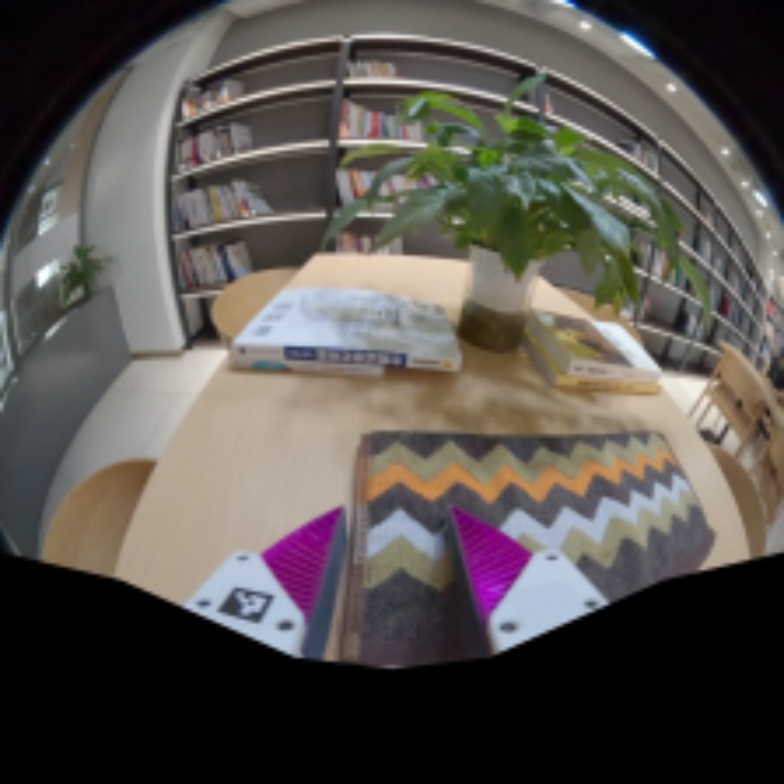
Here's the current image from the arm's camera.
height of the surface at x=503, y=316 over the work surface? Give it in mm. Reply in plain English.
Its height is 51 millimetres.
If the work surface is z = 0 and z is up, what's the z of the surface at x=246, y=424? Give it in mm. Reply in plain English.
Its height is 0 millimetres.
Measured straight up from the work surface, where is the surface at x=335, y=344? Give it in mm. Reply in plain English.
It's 34 millimetres up.
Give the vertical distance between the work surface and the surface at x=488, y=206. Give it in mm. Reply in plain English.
Its height is 188 millimetres.
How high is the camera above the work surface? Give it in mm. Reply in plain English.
It's 190 millimetres up.
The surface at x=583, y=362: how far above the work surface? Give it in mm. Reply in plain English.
Its height is 37 millimetres.
